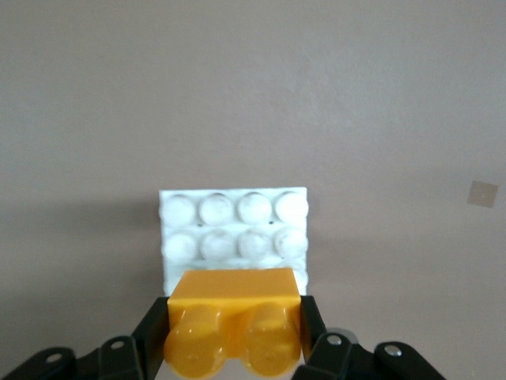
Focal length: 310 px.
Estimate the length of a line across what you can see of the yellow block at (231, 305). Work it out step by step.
True span: about 4.4 cm
Edge pixels: (231, 270), (233, 359)
Apparent span = sqrt((233 - 231)^2 + (359 - 270)^2) = 89 px
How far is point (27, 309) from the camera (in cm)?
26.8
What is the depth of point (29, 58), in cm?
24.4
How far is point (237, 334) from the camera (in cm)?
13.8
